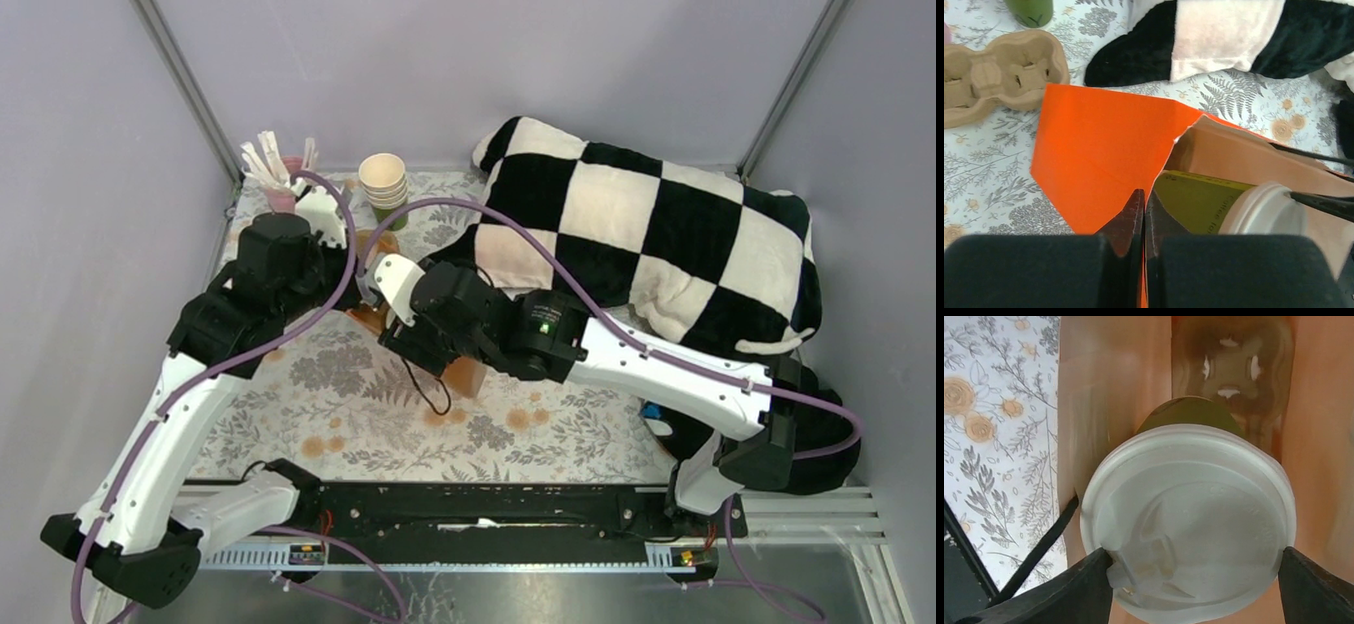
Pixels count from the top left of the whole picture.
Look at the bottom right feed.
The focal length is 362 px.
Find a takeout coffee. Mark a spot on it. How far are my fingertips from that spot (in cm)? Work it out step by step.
Where the fingertips would meet: at (1196, 554), depth ≈ 14.9 cm
Takeout coffee: at (1187, 519), depth ≈ 13.4 cm
Forward = object depth − fingertip depth = 13.4 − 14.9 = -1.5 cm
Right of the fingertips ≈ -0.3 cm
Down from the fingertips ≈ -1.5 cm
Total distance = √(forward² + right² + down²) = √((-1.5)² + (-0.3)² + (-1.5)²) = 2.1 cm
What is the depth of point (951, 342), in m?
0.371
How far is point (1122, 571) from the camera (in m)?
0.141
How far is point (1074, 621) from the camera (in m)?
0.101
